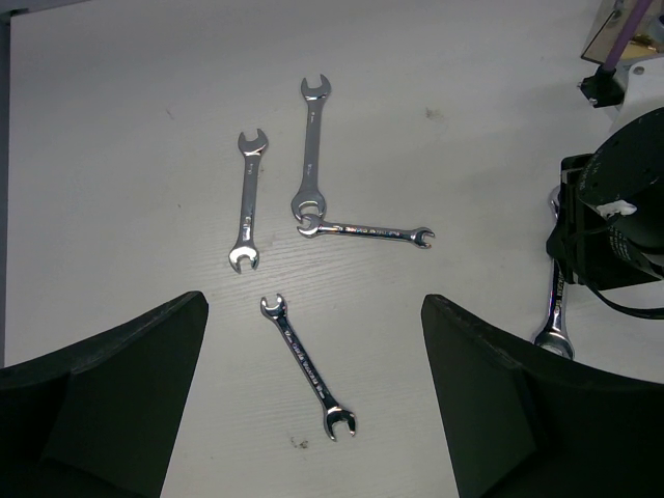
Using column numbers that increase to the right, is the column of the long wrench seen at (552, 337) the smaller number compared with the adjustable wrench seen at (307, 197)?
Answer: no
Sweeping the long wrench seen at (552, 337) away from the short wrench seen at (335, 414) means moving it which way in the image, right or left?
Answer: right
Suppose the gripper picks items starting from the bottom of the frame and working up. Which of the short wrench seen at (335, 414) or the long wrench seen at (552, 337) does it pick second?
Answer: the long wrench
